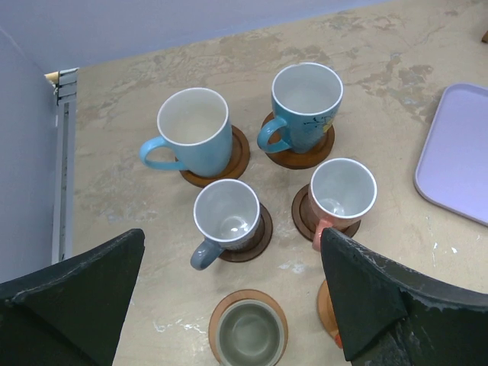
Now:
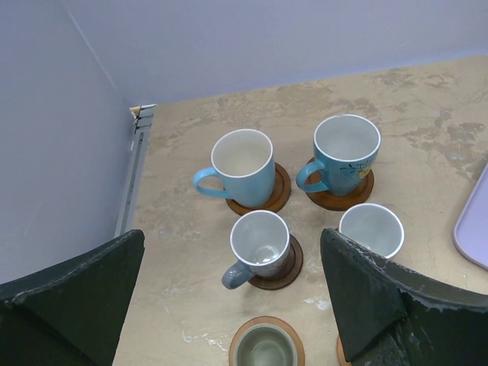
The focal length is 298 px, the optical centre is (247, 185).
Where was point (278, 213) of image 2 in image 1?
[241, 179]
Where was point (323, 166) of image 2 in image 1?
[285, 123]
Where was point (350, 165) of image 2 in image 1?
[314, 118]
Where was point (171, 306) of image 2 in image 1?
[136, 297]
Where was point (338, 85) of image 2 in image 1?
[286, 33]
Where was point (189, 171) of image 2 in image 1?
[132, 144]
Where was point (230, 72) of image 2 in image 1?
[164, 23]
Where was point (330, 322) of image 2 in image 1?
[308, 284]
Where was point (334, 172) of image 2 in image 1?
[297, 128]
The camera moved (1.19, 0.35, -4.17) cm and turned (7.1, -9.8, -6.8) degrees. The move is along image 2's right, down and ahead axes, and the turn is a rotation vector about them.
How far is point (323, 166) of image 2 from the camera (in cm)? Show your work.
In image 1: (285, 123)
Lens distortion: small
Without the rotation = (285, 123) rotated by (-7.1, 9.8, 6.8) degrees = (342, 167)
Parallax in x = 342 - 323 = 19 px
Pixels from centre = 342 - 247 = 95 px
Depth = (focal length * move right - pixels from centre * move ahead) / parallax = (298 * 1.19 - 95 * (-4.17)) / 19 = (354.62 - (-396.15)) / 19 = 750.77 / 19 = 39.5 cm
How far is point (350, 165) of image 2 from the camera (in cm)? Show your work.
In image 1: (314, 118)
Lens distortion: small
Without the rotation = (314, 118) rotated by (-7.1, 9.8, 6.8) degrees = (374, 165)
Parallax in x = 374 - 350 = 24 px
Pixels from centre = 374 - 247 = 127 px
Depth = (focal length * move right - pixels from centre * move ahead) / parallax = (298 * 1.19 - 127 * (-4.17)) / 24 = (354.62 - (-529.59)) / 24 = 884.21 / 24 = 36.8 cm
